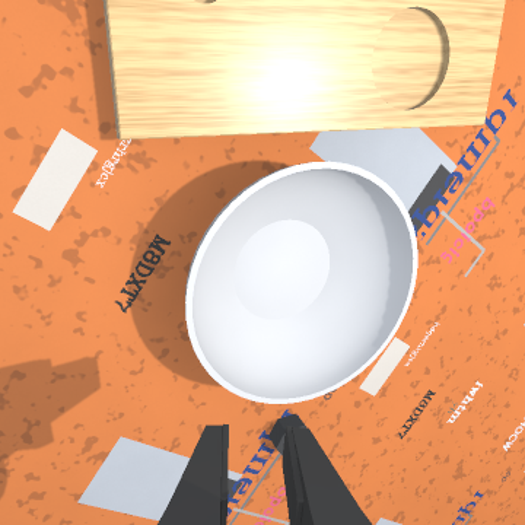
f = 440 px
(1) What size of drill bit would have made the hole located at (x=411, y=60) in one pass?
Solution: 3.9 cm
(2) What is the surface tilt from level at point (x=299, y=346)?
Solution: 36°
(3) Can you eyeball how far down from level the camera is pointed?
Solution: 60°
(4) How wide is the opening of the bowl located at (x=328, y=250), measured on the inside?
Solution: 10.0 cm
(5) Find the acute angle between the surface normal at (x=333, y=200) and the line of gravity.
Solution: 38°
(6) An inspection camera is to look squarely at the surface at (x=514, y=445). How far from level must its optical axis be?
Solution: 90°
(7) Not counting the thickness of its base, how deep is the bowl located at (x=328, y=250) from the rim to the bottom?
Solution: 2.6 cm
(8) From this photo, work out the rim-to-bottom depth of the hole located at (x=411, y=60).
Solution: 0.3 cm
